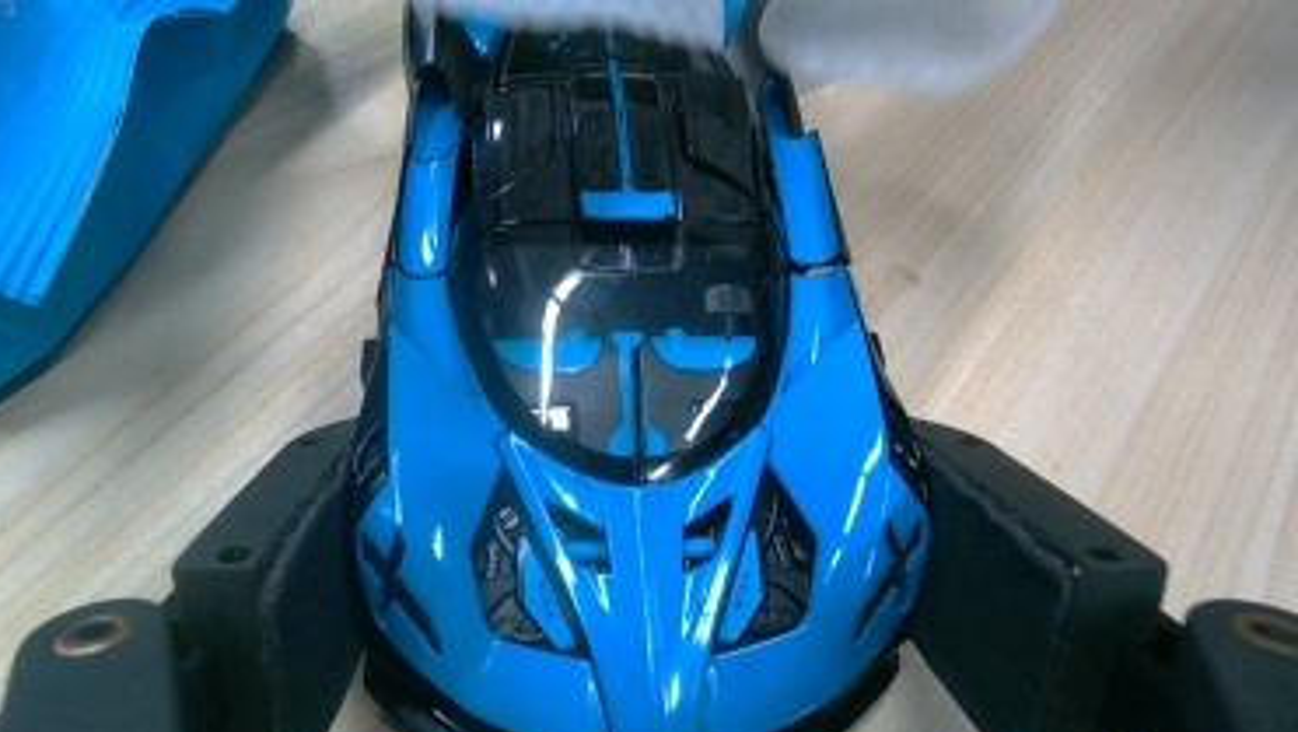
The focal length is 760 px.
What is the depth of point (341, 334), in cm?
12.5
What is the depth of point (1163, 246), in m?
0.140
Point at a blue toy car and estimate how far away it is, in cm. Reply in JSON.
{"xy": [642, 481], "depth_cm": 8.8}
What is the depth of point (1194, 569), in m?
0.107
